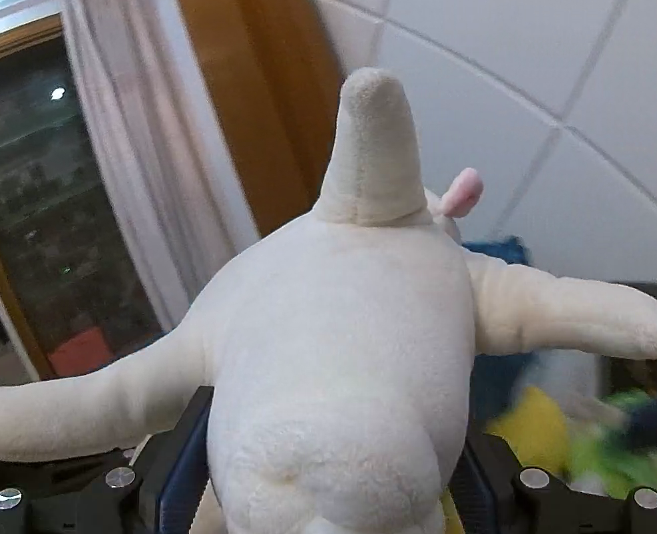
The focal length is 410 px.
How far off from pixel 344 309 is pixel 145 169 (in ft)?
5.766

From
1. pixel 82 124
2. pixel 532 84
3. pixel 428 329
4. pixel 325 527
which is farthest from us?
pixel 82 124

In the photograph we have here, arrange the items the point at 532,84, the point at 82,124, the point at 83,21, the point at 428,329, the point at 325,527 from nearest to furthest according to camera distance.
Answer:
the point at 325,527, the point at 428,329, the point at 532,84, the point at 83,21, the point at 82,124

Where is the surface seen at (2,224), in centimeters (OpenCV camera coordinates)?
(-149.5, -21.4, 144.5)

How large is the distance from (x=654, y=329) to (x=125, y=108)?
190.6 cm

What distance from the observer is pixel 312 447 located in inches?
2.86

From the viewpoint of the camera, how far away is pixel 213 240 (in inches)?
70.01

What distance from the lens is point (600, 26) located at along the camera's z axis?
1.498ft

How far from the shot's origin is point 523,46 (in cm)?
57.2

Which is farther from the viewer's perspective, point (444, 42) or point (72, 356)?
point (72, 356)

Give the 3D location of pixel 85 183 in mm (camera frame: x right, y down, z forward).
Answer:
(-1158, -411, 1690)

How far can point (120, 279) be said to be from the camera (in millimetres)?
1789

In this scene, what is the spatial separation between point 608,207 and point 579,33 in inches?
11.63

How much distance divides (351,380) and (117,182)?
1753 millimetres

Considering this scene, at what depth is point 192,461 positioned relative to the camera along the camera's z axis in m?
0.086

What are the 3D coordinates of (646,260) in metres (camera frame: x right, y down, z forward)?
(0.539, -0.018, 0.545)

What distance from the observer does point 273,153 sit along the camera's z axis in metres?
0.981

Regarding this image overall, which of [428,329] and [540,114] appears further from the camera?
[540,114]

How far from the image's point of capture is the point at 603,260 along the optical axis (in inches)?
24.12

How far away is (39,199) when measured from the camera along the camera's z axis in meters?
1.560

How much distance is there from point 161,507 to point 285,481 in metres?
0.028

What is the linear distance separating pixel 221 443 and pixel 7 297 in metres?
1.929

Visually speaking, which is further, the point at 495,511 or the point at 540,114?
the point at 540,114
